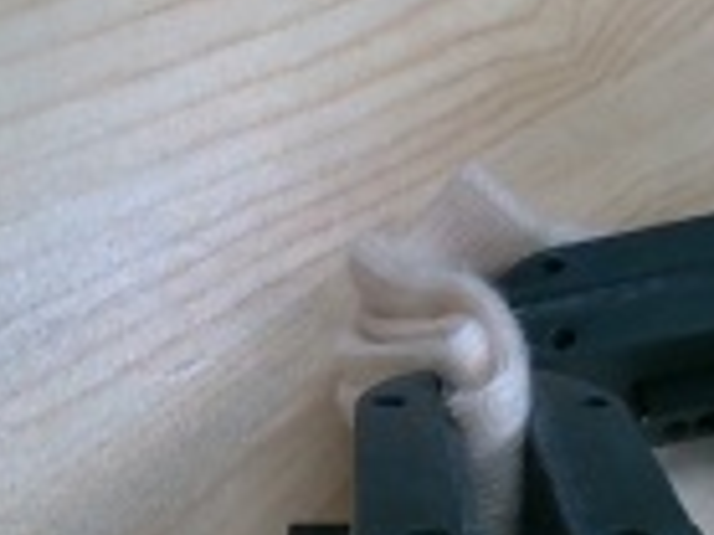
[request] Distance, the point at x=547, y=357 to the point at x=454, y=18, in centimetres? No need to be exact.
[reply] 10cm
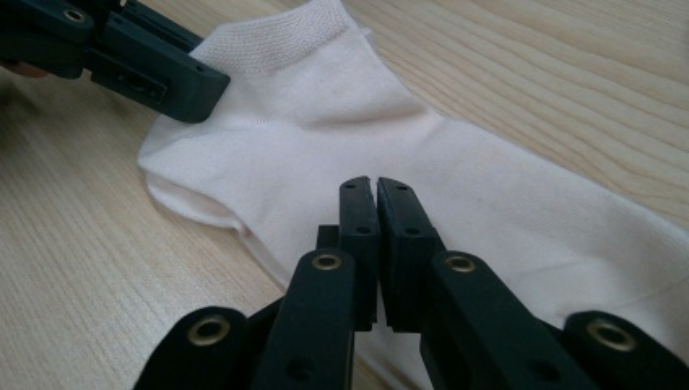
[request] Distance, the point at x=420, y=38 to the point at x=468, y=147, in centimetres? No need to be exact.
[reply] 8cm
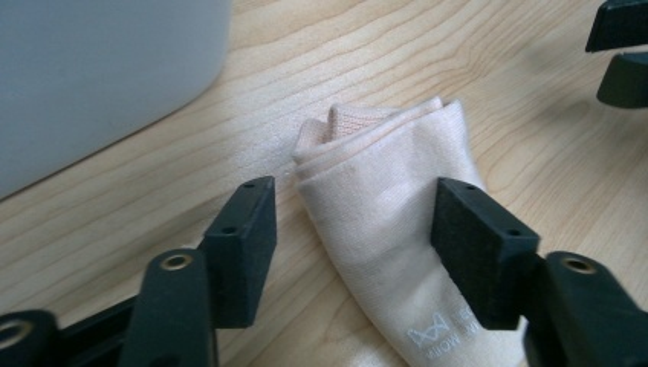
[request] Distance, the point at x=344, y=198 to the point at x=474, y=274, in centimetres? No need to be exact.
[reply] 3cm
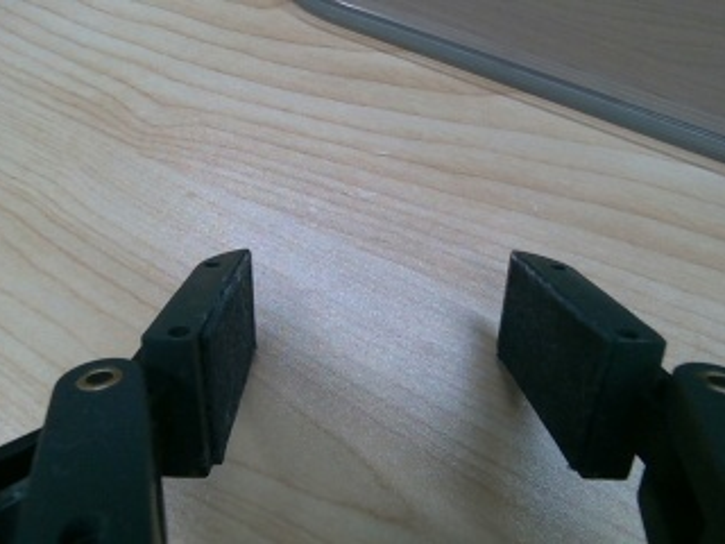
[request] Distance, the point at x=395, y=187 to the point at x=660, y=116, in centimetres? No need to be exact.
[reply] 8cm
